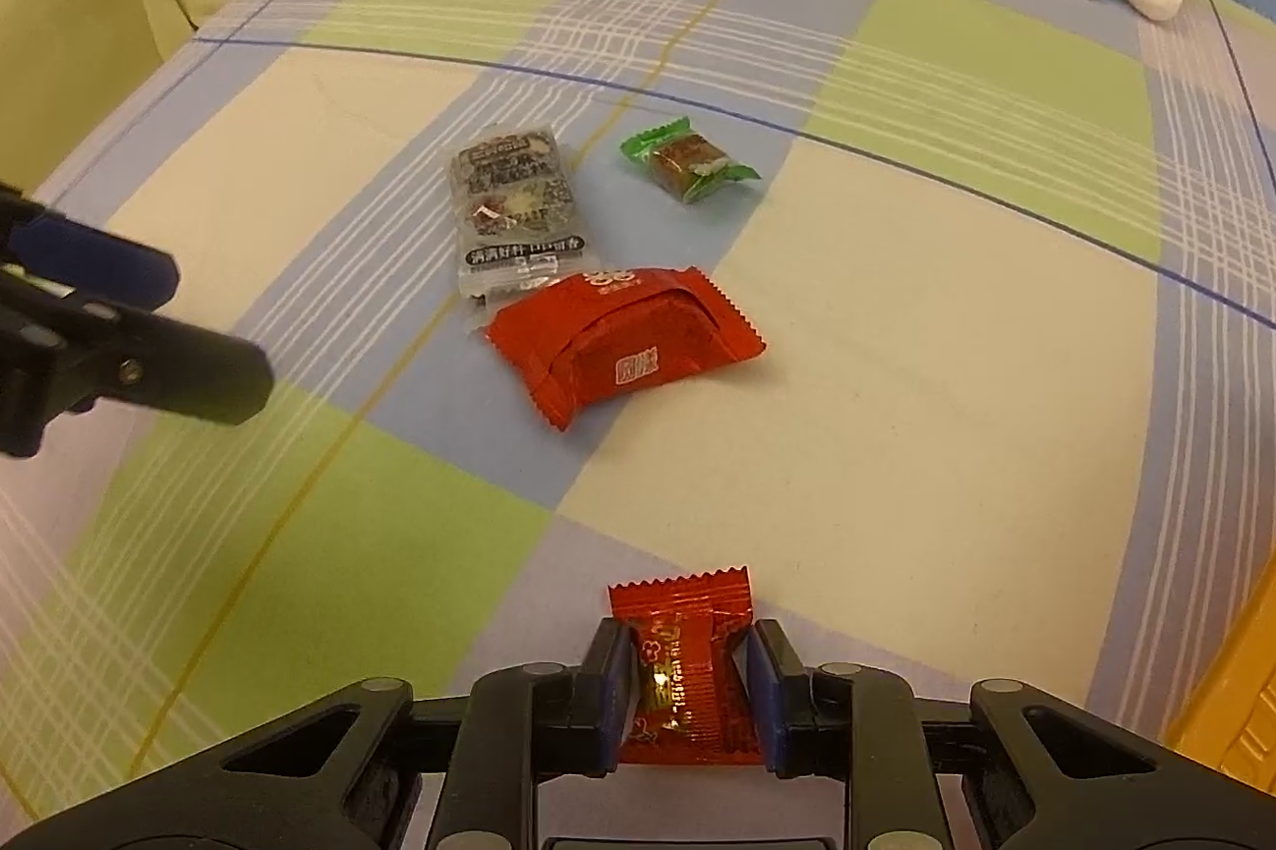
If objects in the photo were listed from top to bottom, which of the grey printed packet at (514, 213) or the small red candy at (685, 667) would come earlier? -> the grey printed packet
A curtain is raised over the photo from its bottom edge. Which of the grey printed packet at (514, 213) or the small red candy at (685, 667) gets covered first? -> the small red candy
